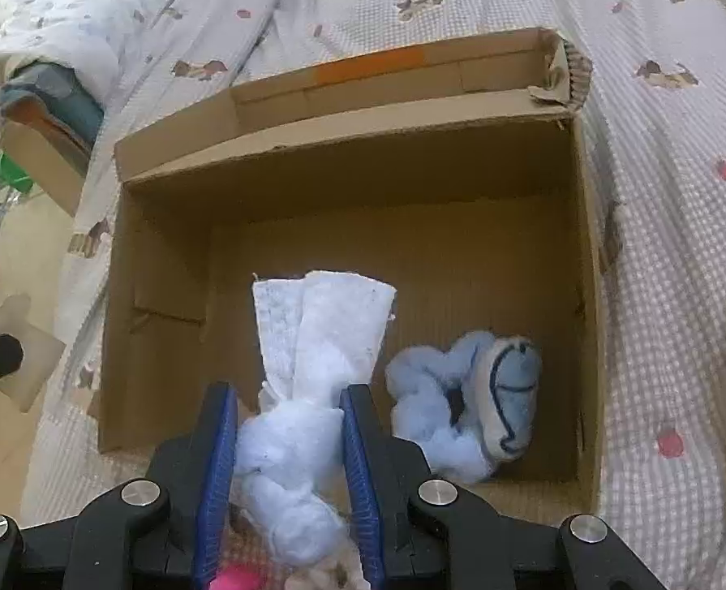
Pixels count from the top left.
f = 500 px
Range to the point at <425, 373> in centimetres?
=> 28.8 cm
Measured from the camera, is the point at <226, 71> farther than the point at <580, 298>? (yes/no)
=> yes
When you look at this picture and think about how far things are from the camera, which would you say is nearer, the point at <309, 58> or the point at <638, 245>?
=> the point at <638, 245>
